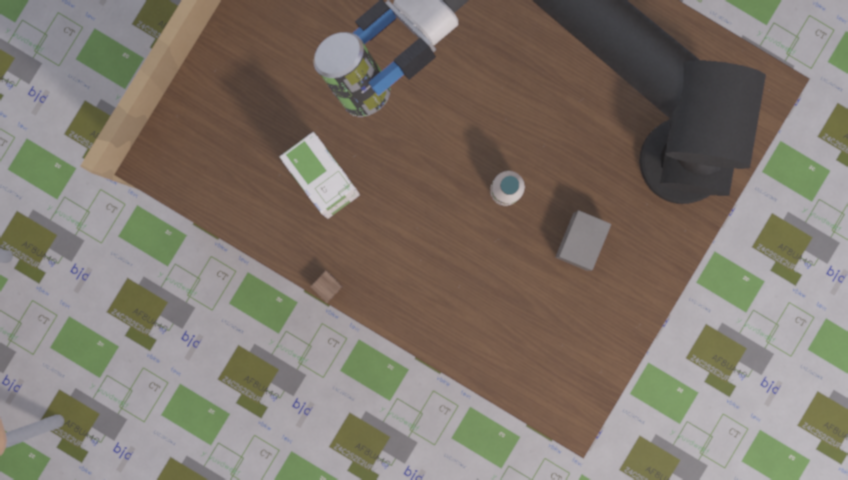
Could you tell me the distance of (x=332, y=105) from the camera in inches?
90.17

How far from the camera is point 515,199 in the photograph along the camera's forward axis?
7.223 ft

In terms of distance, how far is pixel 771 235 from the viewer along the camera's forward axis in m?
3.069

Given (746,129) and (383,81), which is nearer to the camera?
(746,129)

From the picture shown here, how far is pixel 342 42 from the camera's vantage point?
1.898 meters

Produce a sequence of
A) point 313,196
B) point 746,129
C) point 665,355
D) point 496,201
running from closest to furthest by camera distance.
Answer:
point 746,129, point 313,196, point 496,201, point 665,355

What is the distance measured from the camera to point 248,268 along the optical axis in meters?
3.061

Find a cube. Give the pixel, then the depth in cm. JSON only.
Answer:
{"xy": [326, 286], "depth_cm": 224.3}

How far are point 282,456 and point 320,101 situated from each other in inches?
41.08

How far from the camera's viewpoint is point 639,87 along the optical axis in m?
1.794

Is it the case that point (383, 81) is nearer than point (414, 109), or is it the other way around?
point (383, 81)

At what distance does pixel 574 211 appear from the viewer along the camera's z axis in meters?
2.286

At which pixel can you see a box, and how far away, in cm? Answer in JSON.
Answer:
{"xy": [319, 175], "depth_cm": 211.4}

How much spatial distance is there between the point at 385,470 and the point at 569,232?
102.9 centimetres

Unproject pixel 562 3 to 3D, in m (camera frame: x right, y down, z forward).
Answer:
(0.185, -0.316, 1.849)

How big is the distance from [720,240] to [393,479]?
0.895 metres

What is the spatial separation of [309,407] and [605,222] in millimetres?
1072

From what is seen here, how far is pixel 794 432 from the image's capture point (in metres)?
3.054

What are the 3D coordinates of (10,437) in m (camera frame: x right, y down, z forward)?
(-0.792, 0.378, 2.652)
